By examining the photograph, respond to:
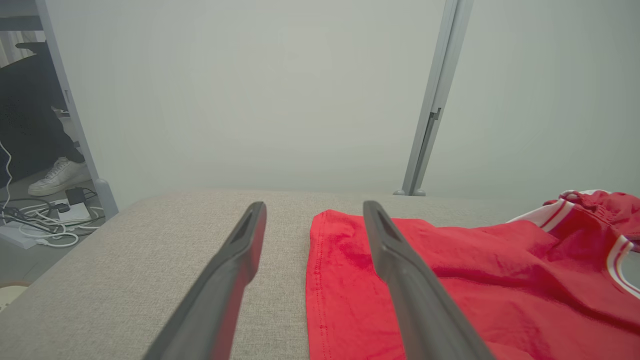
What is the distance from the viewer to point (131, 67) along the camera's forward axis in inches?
23.64

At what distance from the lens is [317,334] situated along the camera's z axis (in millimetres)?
211

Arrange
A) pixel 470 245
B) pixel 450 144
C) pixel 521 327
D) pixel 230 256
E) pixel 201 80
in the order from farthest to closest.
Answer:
pixel 450 144 > pixel 201 80 > pixel 470 245 > pixel 521 327 > pixel 230 256

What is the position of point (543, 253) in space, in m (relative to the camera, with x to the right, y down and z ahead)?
(0.276, 0.096, 0.293)

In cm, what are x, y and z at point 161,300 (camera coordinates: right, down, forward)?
(-15.4, 12.2, 23.8)

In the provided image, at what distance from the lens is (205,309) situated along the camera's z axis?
6.2cm

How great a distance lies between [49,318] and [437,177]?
0.851 meters

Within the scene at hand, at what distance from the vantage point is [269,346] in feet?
0.667

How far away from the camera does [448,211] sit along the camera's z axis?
42.8cm

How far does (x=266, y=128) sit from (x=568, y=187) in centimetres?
99.8

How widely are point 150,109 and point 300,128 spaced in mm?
401

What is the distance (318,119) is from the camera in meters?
0.676

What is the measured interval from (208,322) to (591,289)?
37.7cm

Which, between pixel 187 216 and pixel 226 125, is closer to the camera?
pixel 187 216

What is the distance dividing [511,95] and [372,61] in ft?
1.335

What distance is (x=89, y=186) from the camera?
111.7 centimetres

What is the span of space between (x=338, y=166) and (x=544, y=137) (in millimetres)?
625

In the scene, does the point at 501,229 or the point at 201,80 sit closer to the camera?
the point at 501,229

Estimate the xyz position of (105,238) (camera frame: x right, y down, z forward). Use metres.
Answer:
(-0.296, 0.087, 0.333)

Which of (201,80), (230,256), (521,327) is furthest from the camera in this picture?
(201,80)

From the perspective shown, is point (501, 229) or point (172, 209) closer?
point (501, 229)

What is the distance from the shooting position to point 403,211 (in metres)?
0.417

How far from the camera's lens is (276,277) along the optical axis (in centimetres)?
26.8
